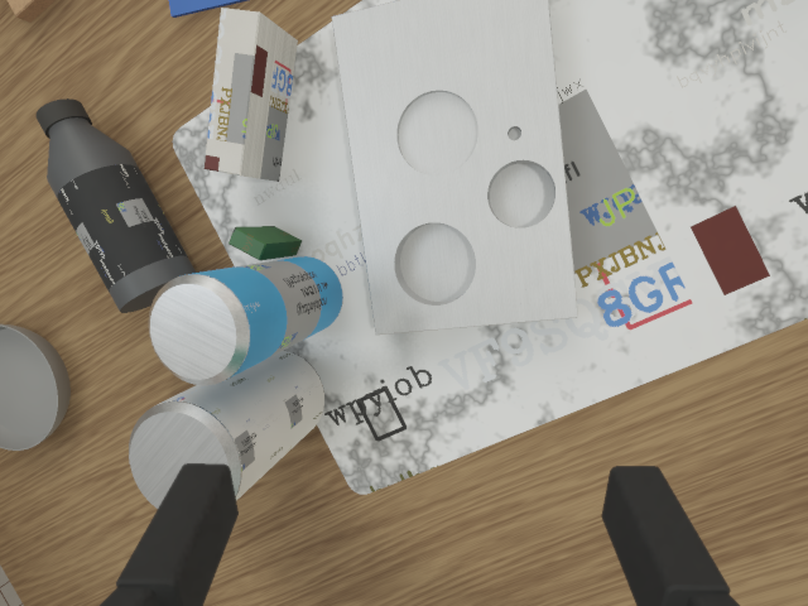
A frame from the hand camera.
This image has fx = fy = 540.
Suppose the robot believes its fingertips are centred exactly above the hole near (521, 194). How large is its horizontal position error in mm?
Around 71mm

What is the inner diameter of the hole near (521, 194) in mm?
Around 38mm

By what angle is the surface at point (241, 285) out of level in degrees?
Around 90°

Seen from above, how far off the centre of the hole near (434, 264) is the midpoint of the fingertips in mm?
Around 47mm

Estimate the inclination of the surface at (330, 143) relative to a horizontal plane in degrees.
Around 0°

